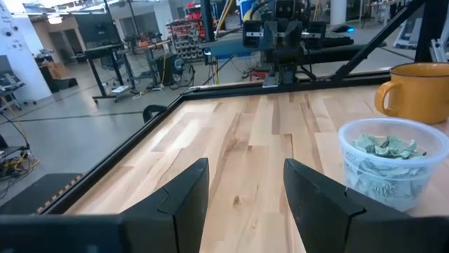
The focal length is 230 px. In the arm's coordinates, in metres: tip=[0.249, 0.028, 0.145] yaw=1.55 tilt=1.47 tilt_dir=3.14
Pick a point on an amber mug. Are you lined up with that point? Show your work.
Amber mug: at (417, 88)
Going straight down, the gripper lands: below the picture
Offset right in the picture ≈ 0.289 m
Offset up in the picture ≈ 0.267 m
Picture right, in the arm's axes = (cos(yaw), sin(yaw)) = (cos(1.55), sin(1.55)) = (0.021, 1.000)
Picture up, in the arm's axes = (-sin(yaw), cos(yaw)) = (-1.000, 0.021)
Move = offset right * picture right + offset up * picture up = 0.289 * (0.021, 1.000) + 0.267 * (-1.000, 0.021) = (-0.261, 0.295) m
Goal = tip + move = (0.249, 0.028) + (-0.261, 0.295) = (-0.012, 0.323) m
Distance to move = sqrt((-0.261)^2 + 0.295^2) = 0.394 m
Lined up (within 0.02 m)? 0.394 >= 0.02, so no
